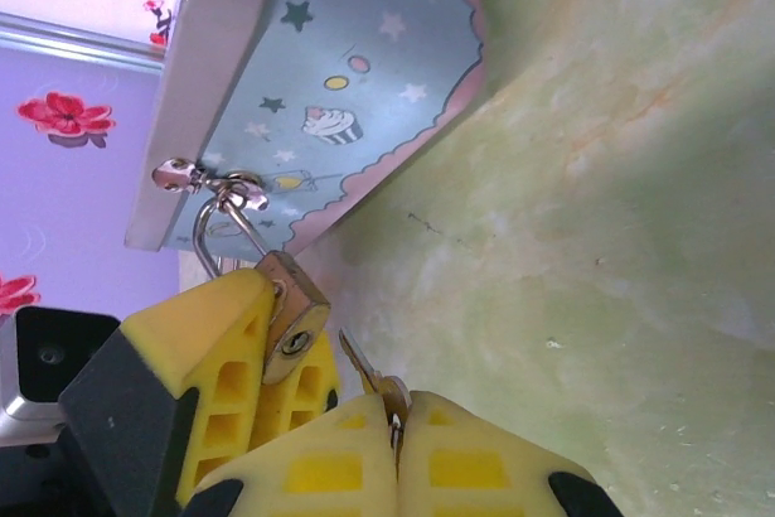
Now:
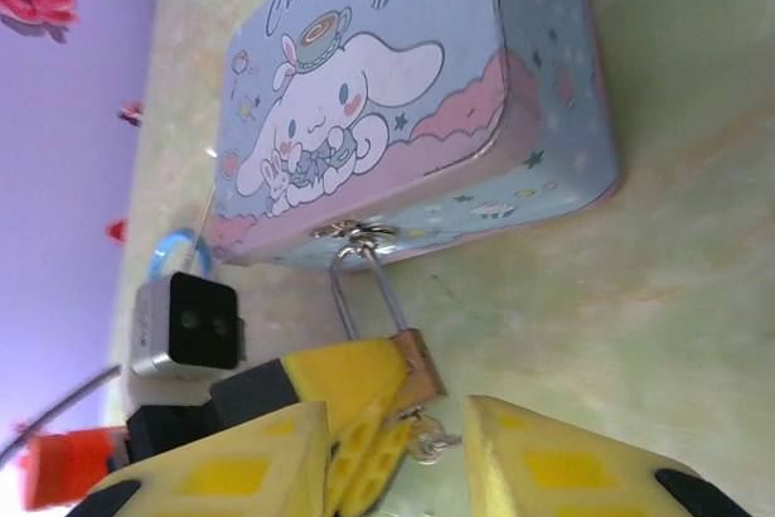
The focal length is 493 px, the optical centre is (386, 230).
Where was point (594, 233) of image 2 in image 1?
[560, 67]
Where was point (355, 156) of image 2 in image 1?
moved
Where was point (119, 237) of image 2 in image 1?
hidden
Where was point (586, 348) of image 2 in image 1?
[588, 216]
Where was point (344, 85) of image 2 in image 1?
moved
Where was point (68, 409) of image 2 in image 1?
hidden
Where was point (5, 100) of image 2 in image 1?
[60, 207]
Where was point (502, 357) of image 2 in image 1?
[496, 276]
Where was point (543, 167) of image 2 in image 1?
moved
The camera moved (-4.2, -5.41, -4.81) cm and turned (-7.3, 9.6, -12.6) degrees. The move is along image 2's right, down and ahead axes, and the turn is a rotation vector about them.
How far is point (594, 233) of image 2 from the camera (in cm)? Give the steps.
In image 1: (560, 67)
Lens distortion: small
Corrected for the turn = (560, 67) rotated by (7.3, -9.6, 12.6) degrees = (515, 38)
Disparity in y = 38 − 233 = -195 px
Pixels from centre = 38 − 230 = -192 px
Depth = (focal length × move down − pixels from centre × move ahead) ÷ disparity = (493 × (-5.41) − (-192) × (-4.81)) ÷ (-195) = (-2667.13 − 923.52) ÷ (-195) = -3590.65 ÷ (-195) = 18.4 cm
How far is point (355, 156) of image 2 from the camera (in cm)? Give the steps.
In image 1: it moved, so can't triangulate
Depth ≈ 17.2 cm
